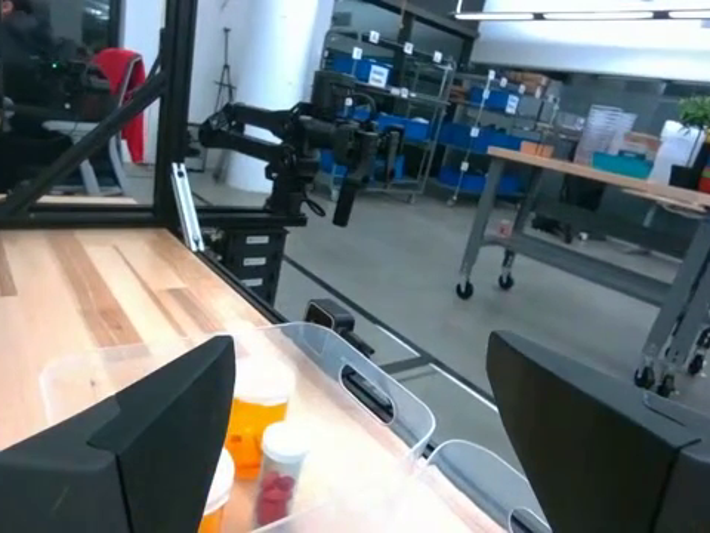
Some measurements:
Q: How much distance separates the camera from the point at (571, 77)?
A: 489.5 centimeters
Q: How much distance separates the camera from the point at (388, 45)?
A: 488.9 centimeters
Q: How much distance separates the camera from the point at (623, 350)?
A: 319.5 centimeters
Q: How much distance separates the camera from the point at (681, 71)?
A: 439.8 centimeters
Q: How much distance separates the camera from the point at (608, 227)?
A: 305.6 centimeters
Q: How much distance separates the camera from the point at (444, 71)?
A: 513.1 centimeters
